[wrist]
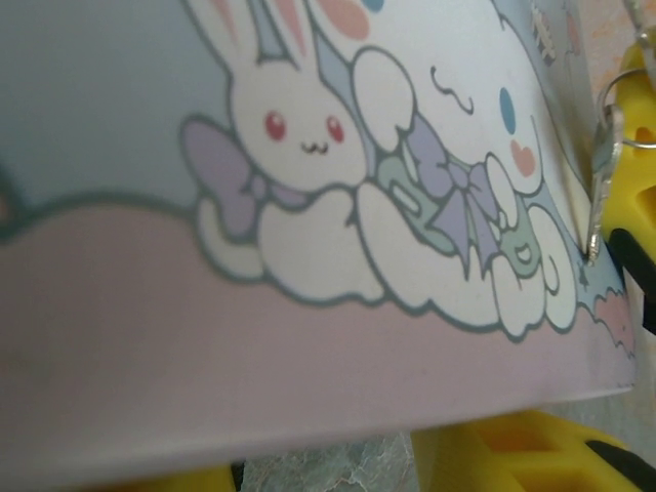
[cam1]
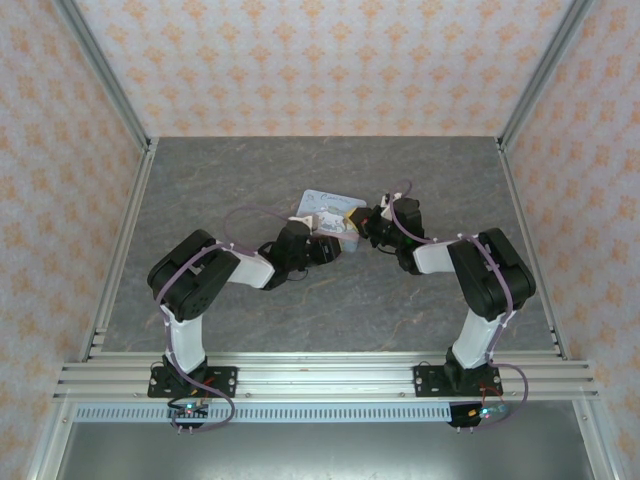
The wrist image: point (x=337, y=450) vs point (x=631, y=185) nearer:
point (x=631, y=185)
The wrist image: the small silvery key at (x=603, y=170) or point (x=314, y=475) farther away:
point (x=314, y=475)
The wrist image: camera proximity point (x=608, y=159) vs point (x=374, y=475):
point (x=608, y=159)
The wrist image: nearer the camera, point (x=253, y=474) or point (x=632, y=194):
point (x=632, y=194)
